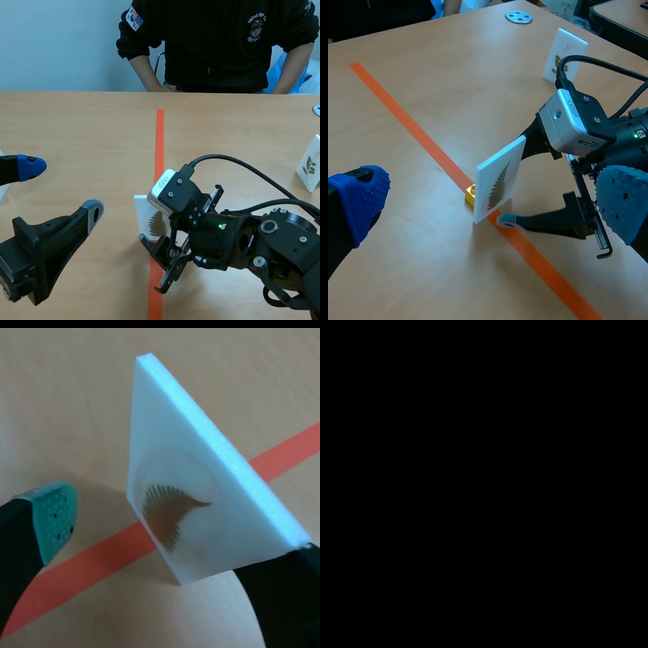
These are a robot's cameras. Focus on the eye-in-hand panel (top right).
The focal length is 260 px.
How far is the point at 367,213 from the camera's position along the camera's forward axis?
9.4cm

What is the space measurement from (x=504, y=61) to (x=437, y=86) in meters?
0.172

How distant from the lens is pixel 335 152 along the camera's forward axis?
352 millimetres

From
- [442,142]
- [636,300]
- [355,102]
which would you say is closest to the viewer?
[636,300]

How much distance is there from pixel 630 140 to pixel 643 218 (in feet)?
0.533

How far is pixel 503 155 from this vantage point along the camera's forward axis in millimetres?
249

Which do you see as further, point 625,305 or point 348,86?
point 348,86

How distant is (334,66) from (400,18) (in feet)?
1.205

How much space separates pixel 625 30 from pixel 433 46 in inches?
21.37

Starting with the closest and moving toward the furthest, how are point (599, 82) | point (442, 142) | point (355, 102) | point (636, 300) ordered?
point (636, 300) < point (442, 142) < point (355, 102) < point (599, 82)

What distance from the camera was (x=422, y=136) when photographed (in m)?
0.393

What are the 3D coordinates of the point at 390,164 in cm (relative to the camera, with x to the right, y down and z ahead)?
(-13.4, 0.7, 35.1)

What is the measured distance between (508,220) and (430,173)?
136 millimetres

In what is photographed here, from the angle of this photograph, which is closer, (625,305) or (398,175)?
(625,305)

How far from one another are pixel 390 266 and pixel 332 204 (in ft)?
0.728

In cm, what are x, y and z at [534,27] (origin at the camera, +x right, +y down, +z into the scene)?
(12.1, -34.7, 69.4)

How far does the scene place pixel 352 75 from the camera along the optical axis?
1.523 ft

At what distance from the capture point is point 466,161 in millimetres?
374

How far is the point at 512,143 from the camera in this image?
25.7 cm

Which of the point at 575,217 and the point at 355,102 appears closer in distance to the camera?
the point at 575,217

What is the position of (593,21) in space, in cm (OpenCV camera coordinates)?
(31.4, -41.3, 80.5)

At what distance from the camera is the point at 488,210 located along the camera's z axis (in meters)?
0.311

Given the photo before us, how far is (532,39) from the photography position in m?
0.648
